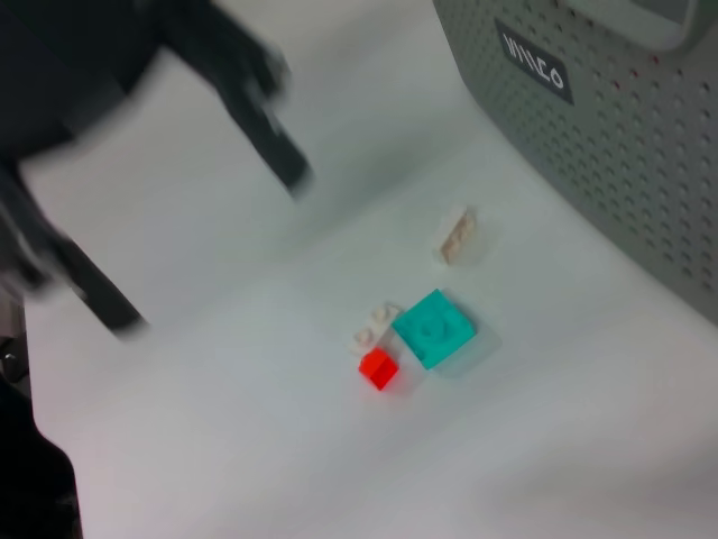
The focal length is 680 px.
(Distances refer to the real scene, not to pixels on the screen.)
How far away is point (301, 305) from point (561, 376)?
0.524 ft

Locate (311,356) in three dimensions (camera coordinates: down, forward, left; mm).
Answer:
(47, 380, 31)

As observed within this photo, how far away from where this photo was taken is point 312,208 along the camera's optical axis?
451 millimetres

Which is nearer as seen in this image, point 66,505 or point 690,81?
point 690,81

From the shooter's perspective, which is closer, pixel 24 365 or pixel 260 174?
pixel 260 174

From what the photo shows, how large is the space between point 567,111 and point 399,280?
13.9 centimetres

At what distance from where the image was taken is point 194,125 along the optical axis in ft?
1.864

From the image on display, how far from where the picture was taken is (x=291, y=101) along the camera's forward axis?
0.531 metres

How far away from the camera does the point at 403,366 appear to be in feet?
1.153

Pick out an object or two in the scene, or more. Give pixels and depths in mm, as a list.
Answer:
- red brick [378, 368]: 340 mm

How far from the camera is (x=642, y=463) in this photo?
11.02 inches

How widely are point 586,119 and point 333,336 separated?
0.589 ft

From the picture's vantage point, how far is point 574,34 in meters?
0.243

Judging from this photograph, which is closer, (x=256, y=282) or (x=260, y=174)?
(x=256, y=282)

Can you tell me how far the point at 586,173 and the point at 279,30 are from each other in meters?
0.380

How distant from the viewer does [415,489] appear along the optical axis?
31.2cm

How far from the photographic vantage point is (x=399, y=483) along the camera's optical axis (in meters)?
0.317

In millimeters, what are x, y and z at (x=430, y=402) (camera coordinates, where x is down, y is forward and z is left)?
(64, 334, -31)
